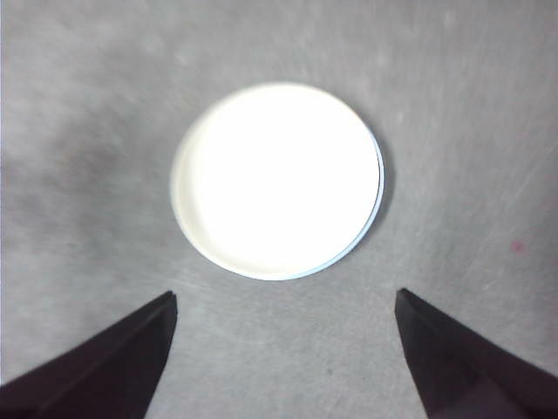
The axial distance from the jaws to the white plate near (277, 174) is 29.4 cm.
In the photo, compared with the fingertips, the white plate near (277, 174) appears higher.
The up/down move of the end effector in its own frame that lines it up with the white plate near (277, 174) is 4.4 cm down.
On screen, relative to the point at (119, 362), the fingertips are higher.
